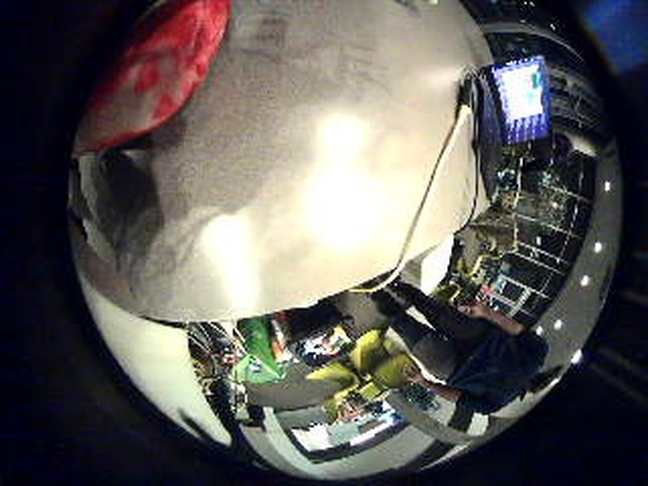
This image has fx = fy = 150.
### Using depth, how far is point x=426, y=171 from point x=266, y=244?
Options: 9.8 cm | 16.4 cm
16.4 cm

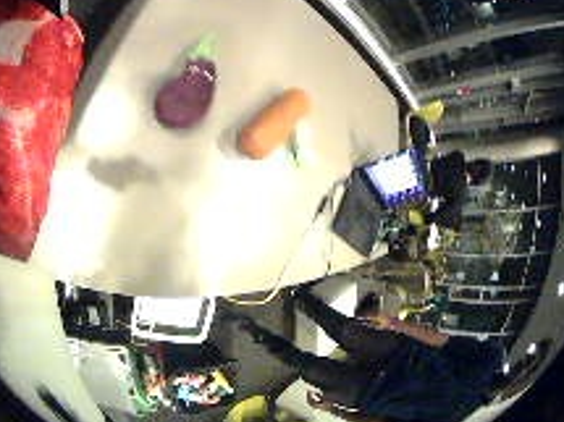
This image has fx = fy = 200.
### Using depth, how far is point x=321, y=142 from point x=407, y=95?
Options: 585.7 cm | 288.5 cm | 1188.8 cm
288.5 cm

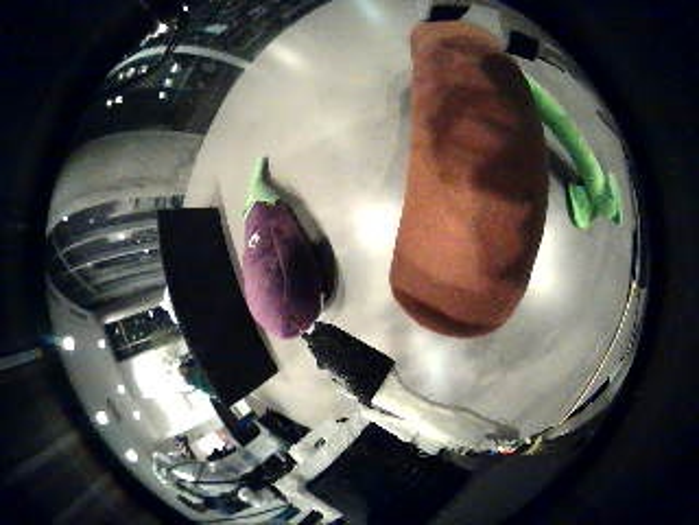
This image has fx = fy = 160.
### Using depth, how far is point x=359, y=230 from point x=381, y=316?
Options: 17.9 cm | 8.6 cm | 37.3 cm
8.6 cm

